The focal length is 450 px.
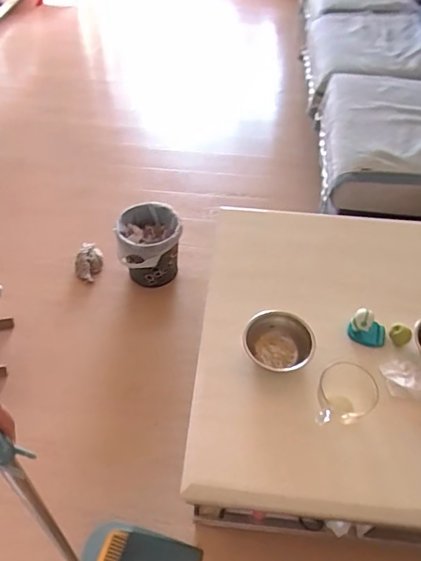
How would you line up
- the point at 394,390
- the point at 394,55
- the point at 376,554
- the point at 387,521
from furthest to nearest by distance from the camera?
the point at 394,55
the point at 376,554
the point at 394,390
the point at 387,521

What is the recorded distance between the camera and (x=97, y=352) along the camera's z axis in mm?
1522

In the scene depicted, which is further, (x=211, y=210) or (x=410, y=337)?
(x=211, y=210)

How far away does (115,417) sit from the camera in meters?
1.335

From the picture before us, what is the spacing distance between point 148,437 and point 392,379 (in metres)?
0.712

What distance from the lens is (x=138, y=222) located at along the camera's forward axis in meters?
1.608

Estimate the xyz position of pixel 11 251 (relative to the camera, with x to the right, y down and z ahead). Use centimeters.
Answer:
(-77.0, -11.1, 172.5)

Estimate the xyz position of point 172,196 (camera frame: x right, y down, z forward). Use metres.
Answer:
(-0.173, -0.385, 2.033)

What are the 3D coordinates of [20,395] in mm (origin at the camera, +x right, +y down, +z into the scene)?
(-582, 352, 1364)

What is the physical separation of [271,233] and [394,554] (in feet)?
2.739

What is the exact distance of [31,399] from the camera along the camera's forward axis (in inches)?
53.34

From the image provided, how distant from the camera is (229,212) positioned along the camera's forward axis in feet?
4.124

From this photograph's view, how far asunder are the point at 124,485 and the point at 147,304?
2.141 feet

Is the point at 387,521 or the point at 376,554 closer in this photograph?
the point at 387,521

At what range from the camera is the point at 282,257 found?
1.180 m

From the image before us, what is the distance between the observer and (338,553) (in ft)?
3.537

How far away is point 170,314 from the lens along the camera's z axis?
5.326 feet

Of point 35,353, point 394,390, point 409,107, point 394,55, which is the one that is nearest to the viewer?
point 394,390

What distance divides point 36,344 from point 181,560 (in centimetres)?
81.7

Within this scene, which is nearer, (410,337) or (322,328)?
(410,337)

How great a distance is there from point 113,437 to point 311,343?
0.685 m

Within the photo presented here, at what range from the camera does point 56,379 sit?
1.425m

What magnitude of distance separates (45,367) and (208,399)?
77.4 cm
